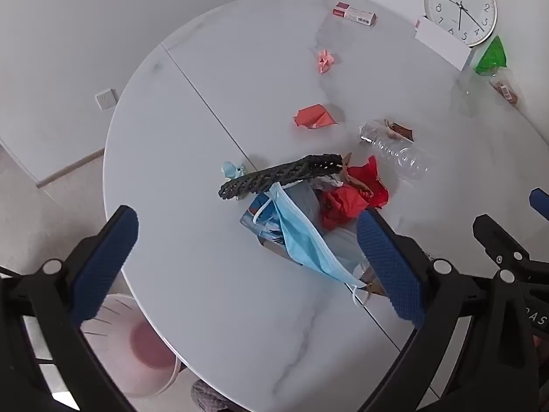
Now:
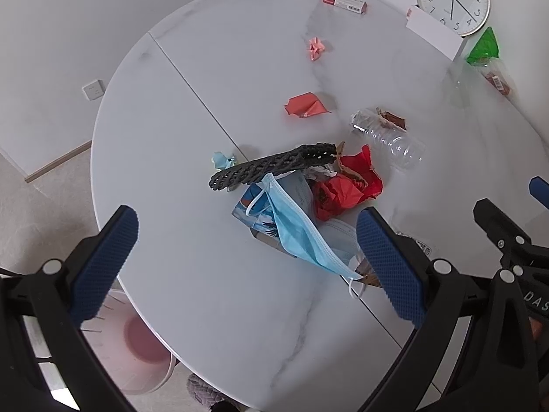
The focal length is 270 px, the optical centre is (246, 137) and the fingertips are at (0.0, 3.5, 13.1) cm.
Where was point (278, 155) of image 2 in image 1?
[285, 165]
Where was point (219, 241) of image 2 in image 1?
[226, 249]
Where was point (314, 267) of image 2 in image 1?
[319, 275]
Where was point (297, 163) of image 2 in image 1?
[303, 173]
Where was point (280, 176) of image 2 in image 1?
[287, 186]
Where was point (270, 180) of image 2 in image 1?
[277, 189]
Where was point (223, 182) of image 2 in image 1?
[232, 191]
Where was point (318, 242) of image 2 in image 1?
[323, 250]
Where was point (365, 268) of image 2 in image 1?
[369, 276]
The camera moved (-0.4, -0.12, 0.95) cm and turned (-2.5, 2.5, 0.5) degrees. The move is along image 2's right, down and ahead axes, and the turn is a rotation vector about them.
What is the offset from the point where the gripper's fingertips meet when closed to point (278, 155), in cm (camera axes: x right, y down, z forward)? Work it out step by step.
Match in image 1: (285, 165)
Lens distortion: small
With the camera's turn undone = (285, 165) rotated by (2.5, -2.5, -0.5) degrees = (273, 153)
Disparity in x = 273 - 278 = -5 px, too small to triangulate
Depth by eye: about 28.3 cm
Right of the camera = (x - centre x) * depth / focal length = (278 - 246) * 28.3 / 270 = 3.4 cm
Down from the camera = (y - centre y) * depth / focal length = (155 - 137) * 28.3 / 270 = 1.9 cm
From the fingertips = (right, down, depth) - fingertips = (3.4, 1.9, 28.3) - (0.0, 3.5, 13.1) = (3.4, -1.6, 15.2) cm
Between the fingers? no
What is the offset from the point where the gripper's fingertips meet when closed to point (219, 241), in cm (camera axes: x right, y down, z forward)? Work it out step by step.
Match in image 1: (226, 249)
Lens distortion: small
With the camera's turn undone = (226, 249) rotated by (2.5, -2.5, -0.5) degrees = (215, 236)
Disparity in y = 236 - 241 = -5 px, too small to triangulate
Depth by eye: about 32.7 cm
Right of the camera: about -3.5 cm
Down from the camera: about 13.3 cm
From the fingertips = (right, down, depth) - fingertips = (-3.5, 13.3, 32.7) - (0.0, 3.5, 13.1) = (-3.5, 9.8, 19.6) cm
Between the fingers? no
